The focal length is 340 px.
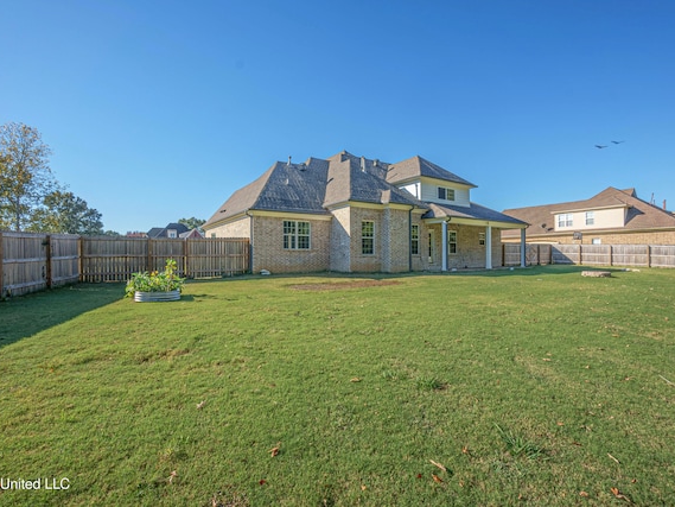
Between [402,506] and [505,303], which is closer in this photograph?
[402,506]

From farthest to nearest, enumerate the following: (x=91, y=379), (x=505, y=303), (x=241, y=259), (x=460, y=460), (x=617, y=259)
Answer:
(x=617, y=259)
(x=241, y=259)
(x=505, y=303)
(x=91, y=379)
(x=460, y=460)

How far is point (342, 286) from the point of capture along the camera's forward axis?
38.6ft

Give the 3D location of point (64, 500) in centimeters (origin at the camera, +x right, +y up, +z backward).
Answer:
(-166, -150, -208)

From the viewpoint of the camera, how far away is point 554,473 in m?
2.34

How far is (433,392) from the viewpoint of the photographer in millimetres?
3481

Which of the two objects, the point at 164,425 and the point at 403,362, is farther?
the point at 403,362

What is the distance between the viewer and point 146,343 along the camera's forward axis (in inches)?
194

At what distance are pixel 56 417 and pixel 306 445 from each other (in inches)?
87.4

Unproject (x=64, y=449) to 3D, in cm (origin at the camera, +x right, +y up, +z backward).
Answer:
(-201, -144, -252)

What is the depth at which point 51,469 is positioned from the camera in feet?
7.63

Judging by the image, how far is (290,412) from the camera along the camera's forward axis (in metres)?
3.06

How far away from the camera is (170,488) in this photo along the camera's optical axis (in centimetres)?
218

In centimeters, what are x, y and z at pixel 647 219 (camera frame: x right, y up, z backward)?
(2626, 292, -2776)

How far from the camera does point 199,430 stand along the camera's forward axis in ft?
9.13

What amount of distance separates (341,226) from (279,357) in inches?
553

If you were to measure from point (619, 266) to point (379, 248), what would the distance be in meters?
19.0

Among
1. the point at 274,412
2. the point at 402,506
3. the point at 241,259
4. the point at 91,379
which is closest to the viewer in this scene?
the point at 402,506

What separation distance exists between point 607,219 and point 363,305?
32427mm

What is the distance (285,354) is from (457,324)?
3282 millimetres

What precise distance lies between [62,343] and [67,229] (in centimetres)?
5506

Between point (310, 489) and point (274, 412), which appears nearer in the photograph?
point (310, 489)

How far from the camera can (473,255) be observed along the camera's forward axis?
910 inches
